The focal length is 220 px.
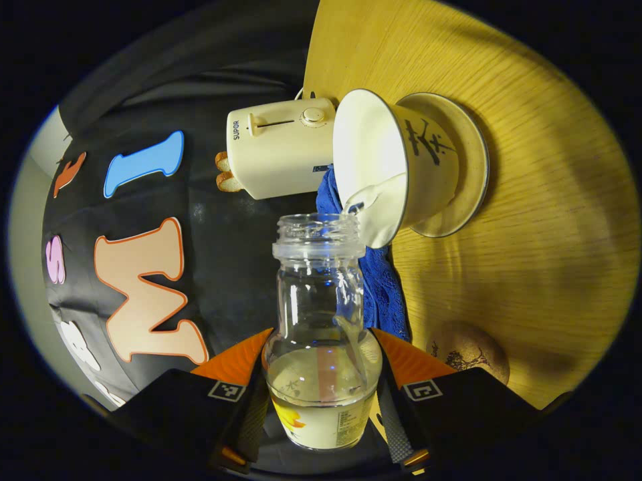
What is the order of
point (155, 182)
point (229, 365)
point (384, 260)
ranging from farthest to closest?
point (155, 182), point (384, 260), point (229, 365)

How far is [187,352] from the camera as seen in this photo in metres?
0.383

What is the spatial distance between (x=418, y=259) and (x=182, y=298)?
19.02 inches

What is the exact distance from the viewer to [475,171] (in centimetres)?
8.6

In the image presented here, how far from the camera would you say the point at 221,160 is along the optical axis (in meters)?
0.347

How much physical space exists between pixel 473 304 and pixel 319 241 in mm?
130

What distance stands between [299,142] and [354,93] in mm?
207

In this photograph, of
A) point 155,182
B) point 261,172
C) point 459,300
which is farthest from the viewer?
point 155,182

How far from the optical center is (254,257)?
0.451 m

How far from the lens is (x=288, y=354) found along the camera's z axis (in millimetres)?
84

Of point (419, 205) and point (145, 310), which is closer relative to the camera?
point (419, 205)

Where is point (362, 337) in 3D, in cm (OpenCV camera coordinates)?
(2.0, 5.3, 9.3)

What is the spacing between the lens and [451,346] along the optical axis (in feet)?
0.474

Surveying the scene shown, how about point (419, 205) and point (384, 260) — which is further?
point (384, 260)

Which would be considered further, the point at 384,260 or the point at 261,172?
the point at 261,172

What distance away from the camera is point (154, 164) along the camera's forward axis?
0.430 meters

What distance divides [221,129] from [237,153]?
0.354 m

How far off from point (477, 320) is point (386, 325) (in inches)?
6.22

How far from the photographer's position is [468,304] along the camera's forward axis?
0.128 meters

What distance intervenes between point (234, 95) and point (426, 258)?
0.758 m

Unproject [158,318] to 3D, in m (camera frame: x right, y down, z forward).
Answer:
(-0.398, 0.214, 0.378)

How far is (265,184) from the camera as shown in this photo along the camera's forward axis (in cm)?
33.5

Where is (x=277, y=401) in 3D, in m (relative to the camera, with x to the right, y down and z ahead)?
(-0.022, 0.091, 0.076)
